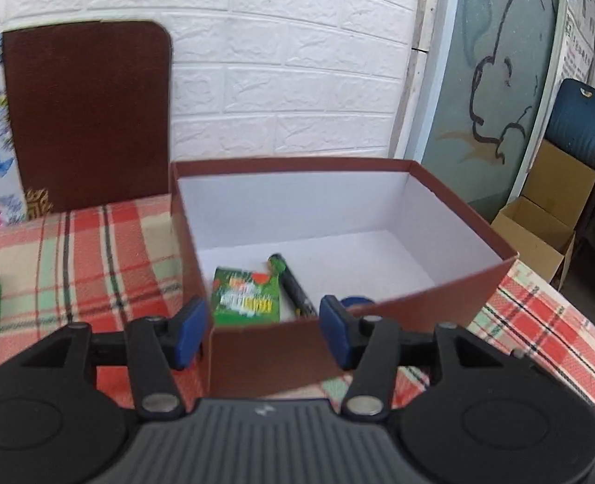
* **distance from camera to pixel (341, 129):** 0.609 m
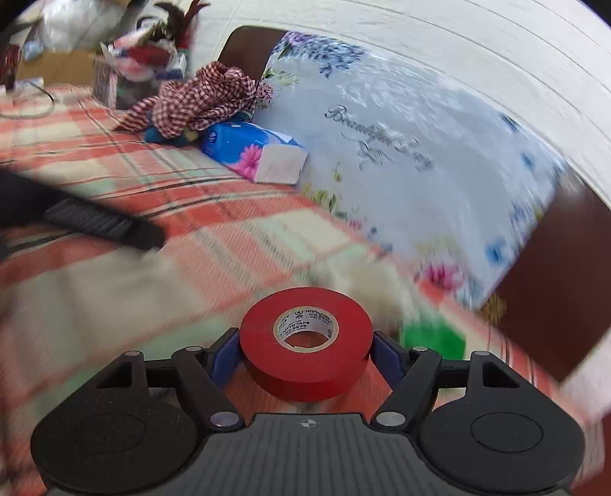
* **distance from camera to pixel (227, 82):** 0.342 m
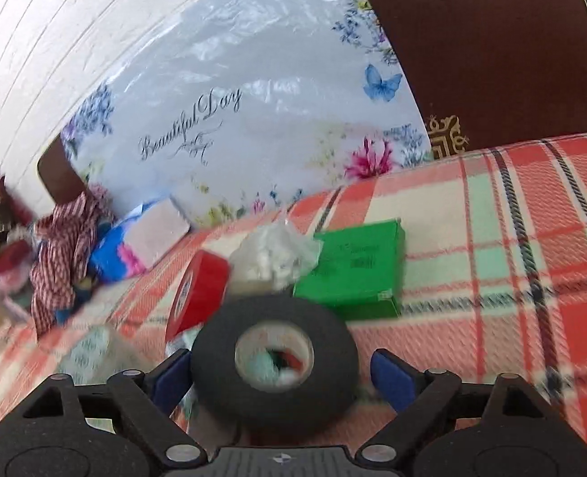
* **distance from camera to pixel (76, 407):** 0.060 m
